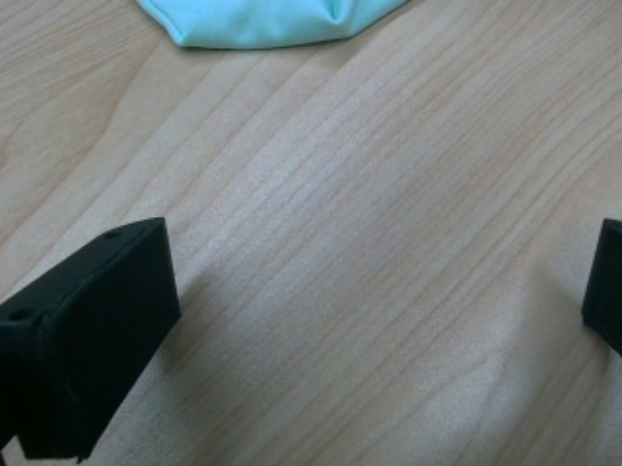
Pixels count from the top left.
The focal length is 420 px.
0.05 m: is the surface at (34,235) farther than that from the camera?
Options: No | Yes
Yes
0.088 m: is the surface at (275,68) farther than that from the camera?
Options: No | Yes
Yes
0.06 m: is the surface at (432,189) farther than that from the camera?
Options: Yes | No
Yes
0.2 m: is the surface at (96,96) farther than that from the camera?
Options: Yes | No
No
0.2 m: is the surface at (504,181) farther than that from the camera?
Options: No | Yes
No
